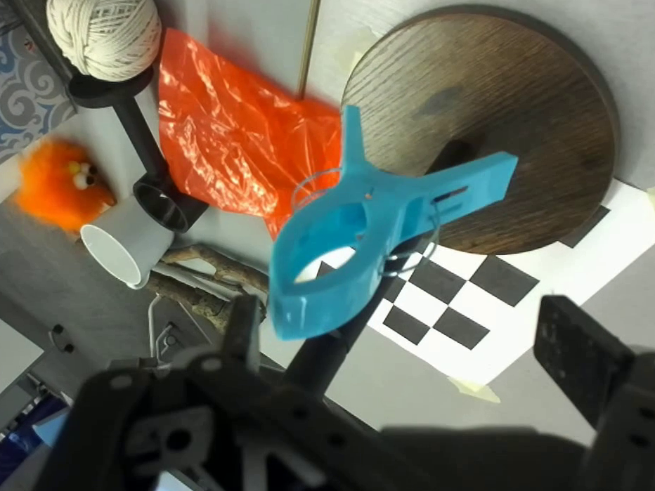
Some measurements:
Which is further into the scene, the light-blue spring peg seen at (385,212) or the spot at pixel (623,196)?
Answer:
The spot at pixel (623,196).
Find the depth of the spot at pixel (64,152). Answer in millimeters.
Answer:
583 mm.
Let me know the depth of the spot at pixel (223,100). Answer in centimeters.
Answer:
38.4 cm.
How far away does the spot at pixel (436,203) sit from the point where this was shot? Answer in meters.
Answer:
0.193 m.
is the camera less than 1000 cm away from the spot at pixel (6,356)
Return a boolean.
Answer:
True
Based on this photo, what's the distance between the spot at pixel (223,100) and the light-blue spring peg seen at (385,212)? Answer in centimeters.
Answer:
24.4 cm.
